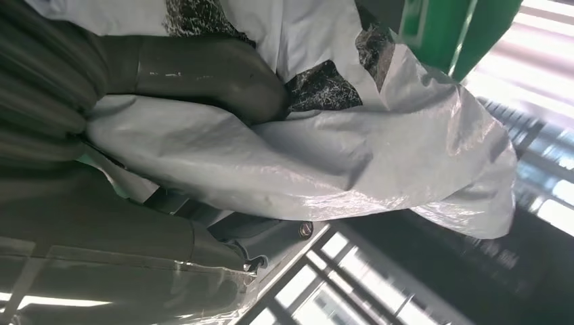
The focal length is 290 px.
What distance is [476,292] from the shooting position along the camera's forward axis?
0.23 m

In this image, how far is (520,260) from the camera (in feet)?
0.77

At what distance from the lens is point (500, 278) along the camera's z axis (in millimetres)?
229

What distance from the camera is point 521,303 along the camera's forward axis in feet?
0.71
